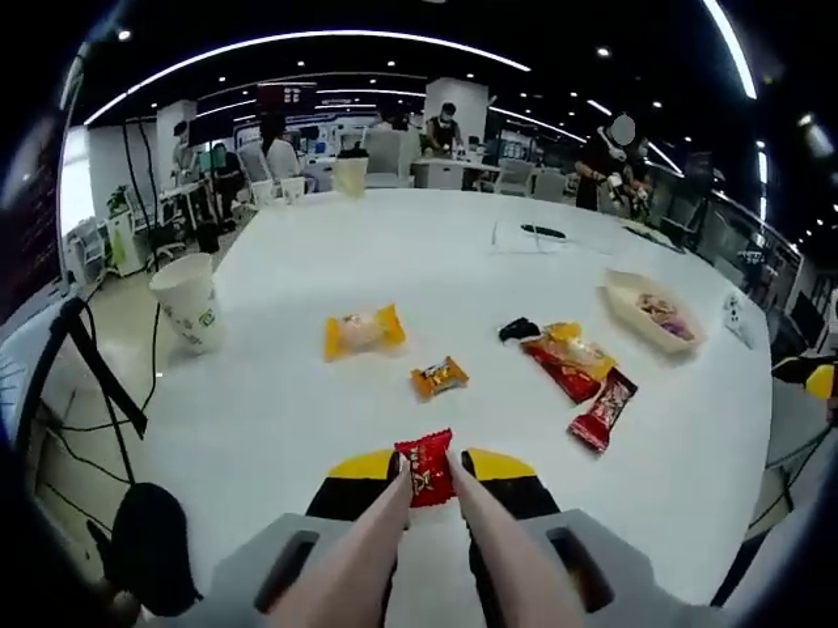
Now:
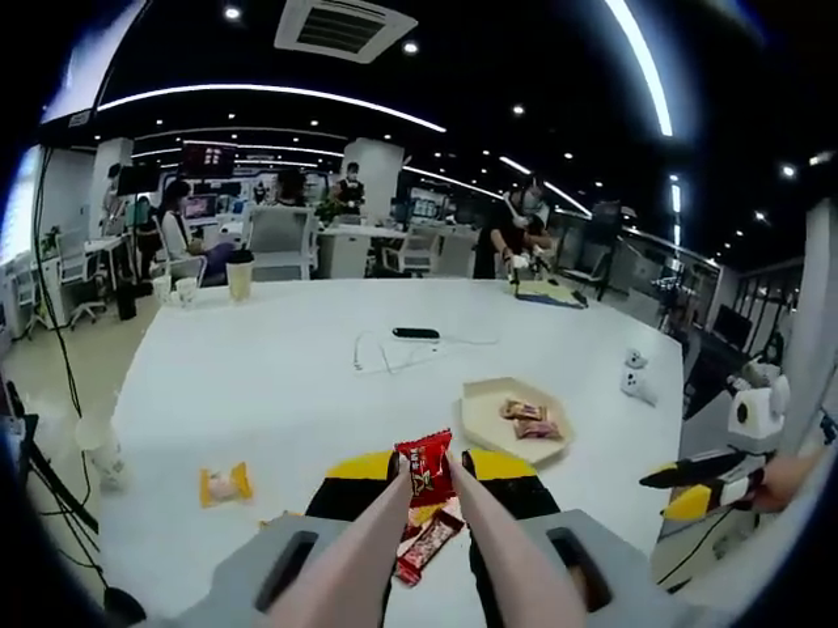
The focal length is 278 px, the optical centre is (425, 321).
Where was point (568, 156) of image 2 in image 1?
[657, 105]
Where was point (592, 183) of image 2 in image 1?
[681, 138]
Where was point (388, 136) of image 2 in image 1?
[470, 75]
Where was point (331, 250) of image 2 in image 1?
[426, 179]
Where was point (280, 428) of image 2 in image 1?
[427, 285]
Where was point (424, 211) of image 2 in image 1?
[512, 152]
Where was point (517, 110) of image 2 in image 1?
[603, 52]
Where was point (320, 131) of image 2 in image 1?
[397, 72]
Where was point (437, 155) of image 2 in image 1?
[523, 95]
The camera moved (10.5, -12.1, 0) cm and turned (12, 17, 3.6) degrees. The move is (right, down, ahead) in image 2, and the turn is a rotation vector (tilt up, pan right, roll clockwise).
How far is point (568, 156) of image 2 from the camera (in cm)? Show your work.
Same point in image 1: (657, 105)
Lens distortion: too large to triangulate
Estimated depth: about 368.4 cm
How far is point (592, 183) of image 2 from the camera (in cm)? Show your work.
Same point in image 1: (681, 138)
Lens distortion: too large to triangulate
Estimated depth: about 424.1 cm
